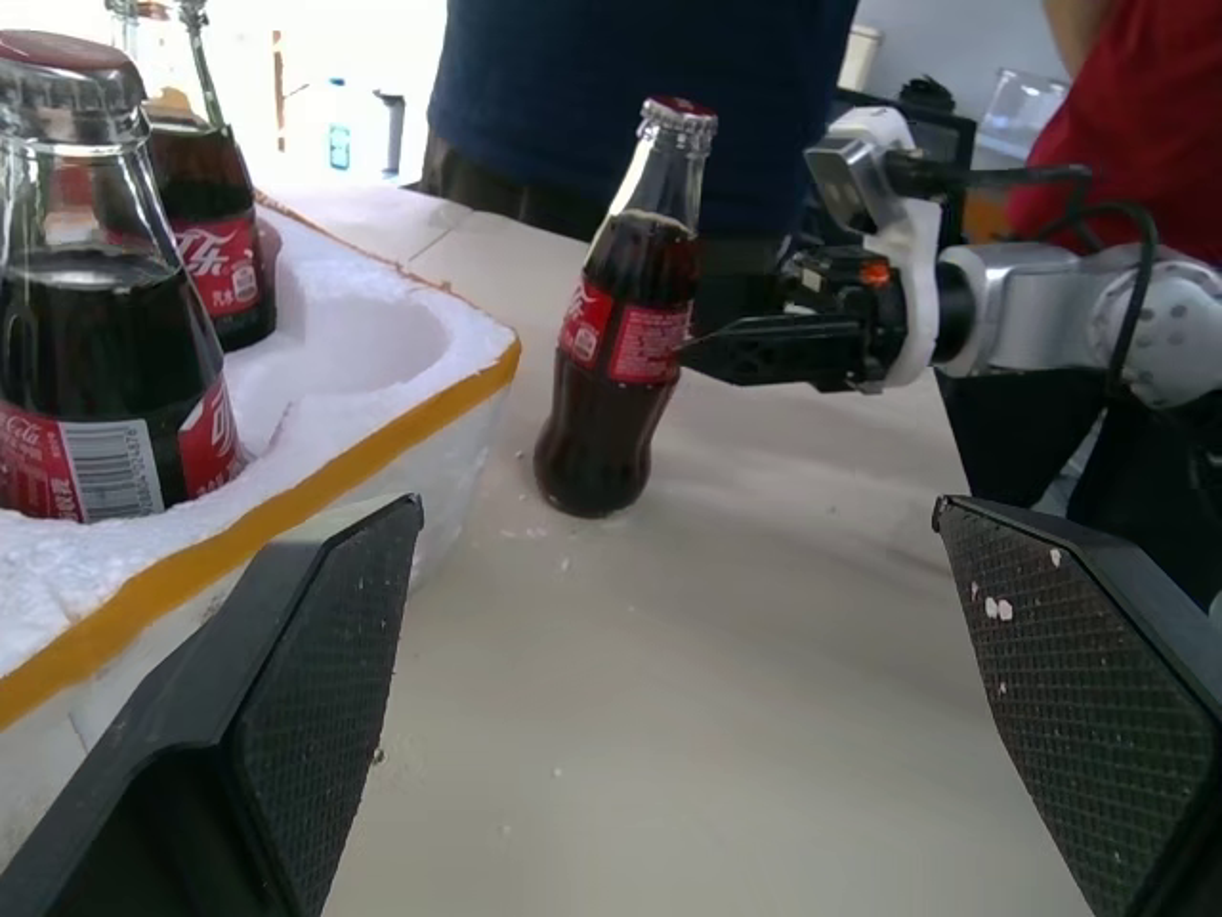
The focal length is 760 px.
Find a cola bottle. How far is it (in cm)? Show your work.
Location: (631, 310)
Edges: (584, 517), (673, 98)
Size in the image = sqrt((673 - 584)^2 + (517 - 98)^2) = 428 px
Actual size: about 18.0 cm
Distance from the camera = focal length * actual size / size in the image = 760 * 18.0 / 428 = 32.0 cm
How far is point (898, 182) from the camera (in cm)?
31.7
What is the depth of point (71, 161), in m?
0.151
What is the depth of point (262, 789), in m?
0.059
